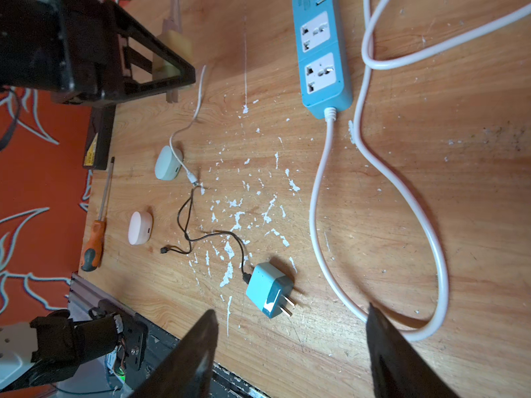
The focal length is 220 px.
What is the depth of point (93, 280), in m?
0.55
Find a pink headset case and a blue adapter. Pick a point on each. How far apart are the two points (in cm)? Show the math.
Pink headset case: pixel (140, 228), depth ~ 41.9 cm
Blue adapter: pixel (271, 289), depth ~ 24.9 cm
Gap across the image ~ 26.5 cm
Depth gap = 41.9 - 24.9 = 17.0 cm
Total distance = sqrt(gap across the image**2 + depth gap**2) = sqrt(26.5**2 + 17.0**2) = 31.5 cm
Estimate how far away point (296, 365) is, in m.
0.25
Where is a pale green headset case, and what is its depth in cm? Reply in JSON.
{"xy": [168, 164], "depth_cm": 39.2}
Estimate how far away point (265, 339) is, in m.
0.28
